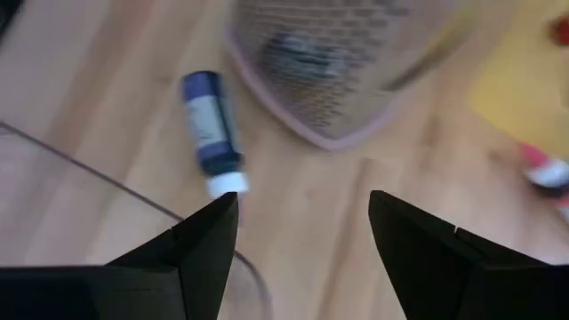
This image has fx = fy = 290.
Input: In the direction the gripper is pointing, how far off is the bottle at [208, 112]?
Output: 4.6 in
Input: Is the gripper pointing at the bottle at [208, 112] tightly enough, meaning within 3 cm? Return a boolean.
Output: false
